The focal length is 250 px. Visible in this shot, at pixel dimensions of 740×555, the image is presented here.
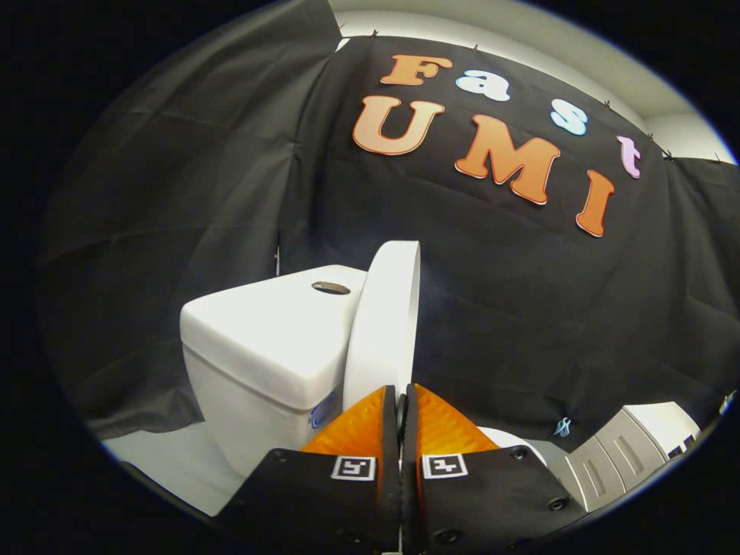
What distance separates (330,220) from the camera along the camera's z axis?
1004mm

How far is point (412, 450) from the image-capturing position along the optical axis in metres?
0.07

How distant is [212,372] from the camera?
16.2cm

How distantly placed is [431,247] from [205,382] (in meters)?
0.86

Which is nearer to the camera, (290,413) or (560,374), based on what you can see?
(290,413)

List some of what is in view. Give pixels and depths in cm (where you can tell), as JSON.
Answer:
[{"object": "white ceramic tank", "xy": [262, 338], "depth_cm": 16.5}, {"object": "black matte carrier plate", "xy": [307, 493]}, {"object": "white oval plastic toilet lid", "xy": [387, 324]}]

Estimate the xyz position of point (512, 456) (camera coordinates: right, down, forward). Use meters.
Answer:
(0.046, 0.071, 0.054)

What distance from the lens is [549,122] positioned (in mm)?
681

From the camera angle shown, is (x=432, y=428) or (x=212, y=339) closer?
(x=432, y=428)

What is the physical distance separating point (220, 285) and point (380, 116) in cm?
98.0

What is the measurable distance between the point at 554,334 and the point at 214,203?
1.40 metres

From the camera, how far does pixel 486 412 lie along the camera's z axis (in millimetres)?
944

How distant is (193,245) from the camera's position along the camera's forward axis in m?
0.65

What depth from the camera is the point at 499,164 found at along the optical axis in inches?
30.83

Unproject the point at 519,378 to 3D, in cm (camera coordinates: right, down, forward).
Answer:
(64.6, 50.9, 88.7)

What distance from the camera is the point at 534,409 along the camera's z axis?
88.2cm

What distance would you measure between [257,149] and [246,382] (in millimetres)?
936

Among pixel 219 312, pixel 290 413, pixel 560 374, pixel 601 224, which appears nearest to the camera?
pixel 290 413
